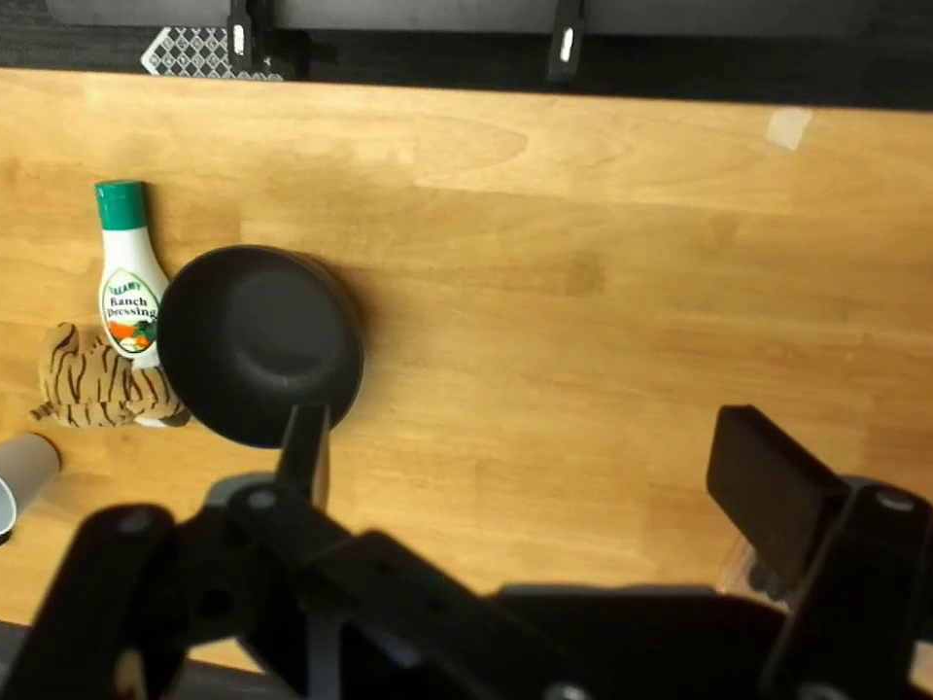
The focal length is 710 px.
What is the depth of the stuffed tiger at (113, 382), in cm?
57.9
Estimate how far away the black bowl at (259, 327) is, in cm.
59.0
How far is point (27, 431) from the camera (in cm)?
72.2
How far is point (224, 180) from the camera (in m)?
0.586
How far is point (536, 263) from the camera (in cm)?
55.7
